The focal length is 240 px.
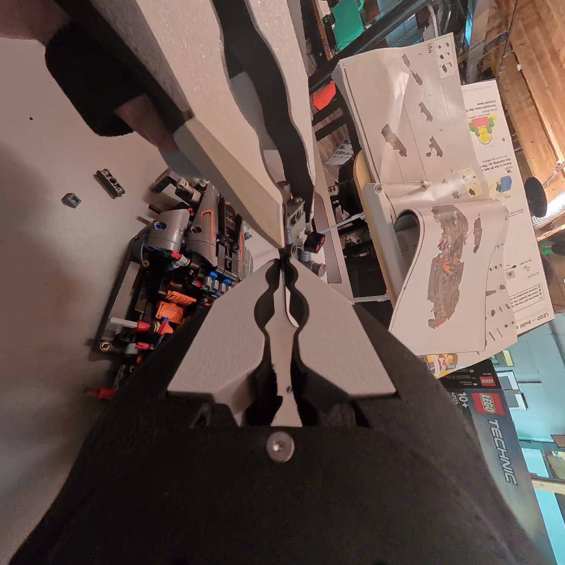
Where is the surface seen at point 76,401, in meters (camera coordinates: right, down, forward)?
(-0.140, 0.081, 0.162)

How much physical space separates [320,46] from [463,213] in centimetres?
254.1

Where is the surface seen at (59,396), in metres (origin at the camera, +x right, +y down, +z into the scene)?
(-0.146, 0.075, 0.156)

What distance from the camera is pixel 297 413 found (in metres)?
0.350

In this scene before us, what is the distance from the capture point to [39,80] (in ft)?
0.618

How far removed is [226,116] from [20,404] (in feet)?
0.650

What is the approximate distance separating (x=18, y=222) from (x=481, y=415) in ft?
2.262

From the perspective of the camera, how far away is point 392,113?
35.5 centimetres

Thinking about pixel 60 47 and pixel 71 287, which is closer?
pixel 60 47

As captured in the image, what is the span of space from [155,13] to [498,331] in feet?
1.788

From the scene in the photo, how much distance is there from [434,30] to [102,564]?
2599 millimetres

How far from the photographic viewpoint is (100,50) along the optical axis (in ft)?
0.232

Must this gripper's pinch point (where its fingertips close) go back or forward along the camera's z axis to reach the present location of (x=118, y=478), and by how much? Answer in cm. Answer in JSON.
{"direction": "back", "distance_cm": 10.8}

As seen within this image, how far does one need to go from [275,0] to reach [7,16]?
0.288 ft

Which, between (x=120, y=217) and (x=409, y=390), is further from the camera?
(x=120, y=217)

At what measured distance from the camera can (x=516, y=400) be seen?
3.916 feet

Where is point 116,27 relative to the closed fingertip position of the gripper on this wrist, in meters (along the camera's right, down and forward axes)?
(-0.041, -0.048, -0.094)

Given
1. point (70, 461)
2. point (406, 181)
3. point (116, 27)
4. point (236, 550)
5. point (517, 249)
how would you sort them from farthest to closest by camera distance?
point (517, 249), point (406, 181), point (70, 461), point (116, 27), point (236, 550)

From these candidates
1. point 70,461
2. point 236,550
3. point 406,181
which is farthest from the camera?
point 406,181

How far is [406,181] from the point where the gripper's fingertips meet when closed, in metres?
0.310

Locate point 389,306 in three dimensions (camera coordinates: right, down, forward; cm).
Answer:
(53.0, 11.7, 117.4)

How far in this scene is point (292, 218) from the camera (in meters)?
0.119

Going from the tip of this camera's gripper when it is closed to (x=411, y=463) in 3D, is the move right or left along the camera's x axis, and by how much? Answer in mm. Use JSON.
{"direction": "right", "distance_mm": 25}

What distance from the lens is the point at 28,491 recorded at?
0.446 feet

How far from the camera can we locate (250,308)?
0.302ft

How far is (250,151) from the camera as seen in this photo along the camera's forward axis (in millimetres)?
89
